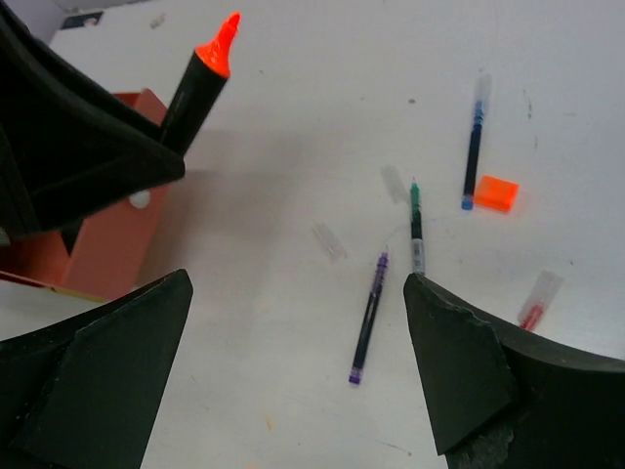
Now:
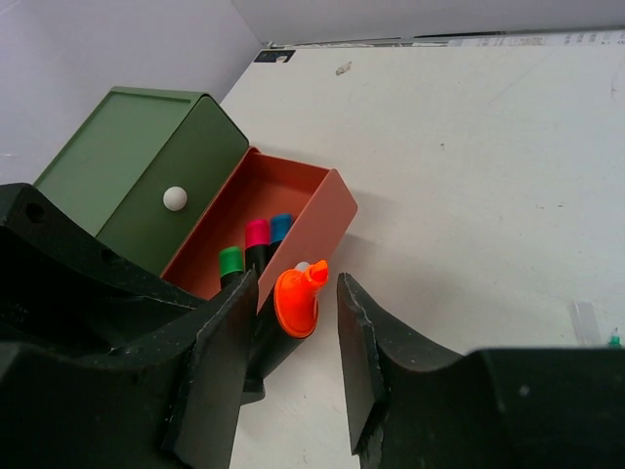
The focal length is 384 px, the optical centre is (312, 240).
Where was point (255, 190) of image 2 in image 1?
hidden
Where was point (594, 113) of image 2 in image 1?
[373, 22]
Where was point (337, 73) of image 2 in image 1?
[152, 26]
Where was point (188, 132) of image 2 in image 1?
out of view
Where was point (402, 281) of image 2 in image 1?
[248, 196]
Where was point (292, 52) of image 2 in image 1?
[100, 13]
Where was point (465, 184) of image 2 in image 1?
[286, 100]
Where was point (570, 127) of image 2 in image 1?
[359, 35]
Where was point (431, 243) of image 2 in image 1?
[266, 157]
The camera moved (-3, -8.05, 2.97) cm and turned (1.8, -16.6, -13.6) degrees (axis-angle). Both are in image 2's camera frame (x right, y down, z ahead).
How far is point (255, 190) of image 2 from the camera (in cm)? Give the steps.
Match in image 1: hidden, so can't triangulate
Depth by eye ≈ 46.2 cm
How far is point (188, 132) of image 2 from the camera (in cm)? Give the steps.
Match in image 1: out of view, so can't triangulate
Depth by eye ≈ 33.6 cm
